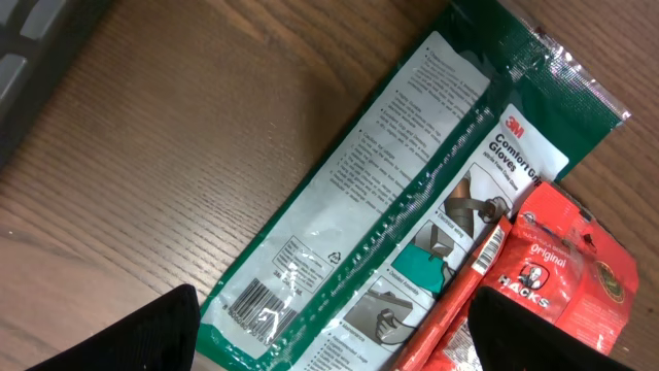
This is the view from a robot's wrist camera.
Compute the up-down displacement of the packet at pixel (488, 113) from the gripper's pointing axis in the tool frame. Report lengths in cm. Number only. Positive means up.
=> 1.9
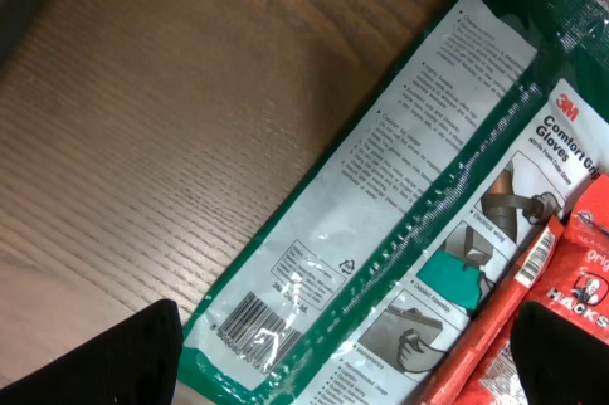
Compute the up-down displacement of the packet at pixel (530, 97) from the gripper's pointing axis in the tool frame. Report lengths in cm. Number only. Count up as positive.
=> 1.6
